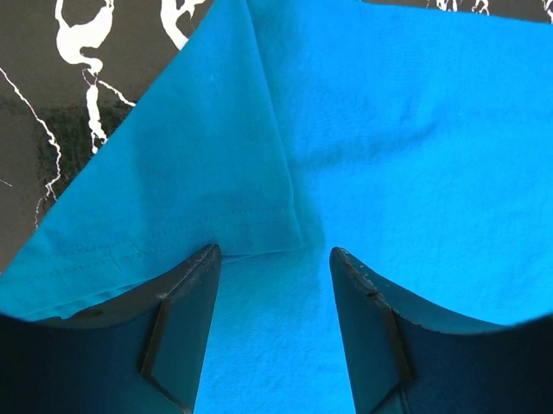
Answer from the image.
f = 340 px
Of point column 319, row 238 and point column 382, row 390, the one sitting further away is point column 319, row 238.
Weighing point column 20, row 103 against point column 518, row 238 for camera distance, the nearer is point column 20, row 103.
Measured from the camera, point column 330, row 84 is 5.9 inches away.
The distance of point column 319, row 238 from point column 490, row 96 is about 4.5 inches.
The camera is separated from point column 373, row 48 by 6.0 inches.
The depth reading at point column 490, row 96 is 6.7 inches.
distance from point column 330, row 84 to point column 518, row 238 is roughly 5.5 inches
